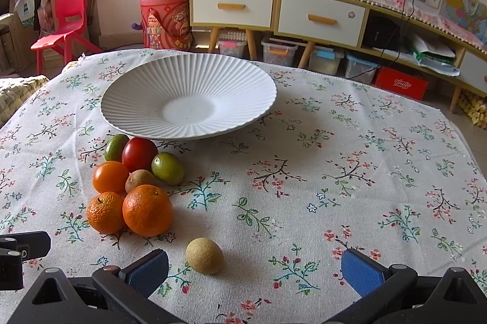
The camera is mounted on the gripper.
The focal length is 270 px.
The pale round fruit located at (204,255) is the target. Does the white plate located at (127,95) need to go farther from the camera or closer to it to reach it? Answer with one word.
Closer
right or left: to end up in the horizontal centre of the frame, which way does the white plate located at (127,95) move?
Right
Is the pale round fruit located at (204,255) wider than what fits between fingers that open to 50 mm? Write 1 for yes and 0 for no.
0
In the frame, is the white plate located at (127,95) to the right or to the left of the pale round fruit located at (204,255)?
Left
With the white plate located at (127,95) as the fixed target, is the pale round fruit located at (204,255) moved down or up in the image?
Up
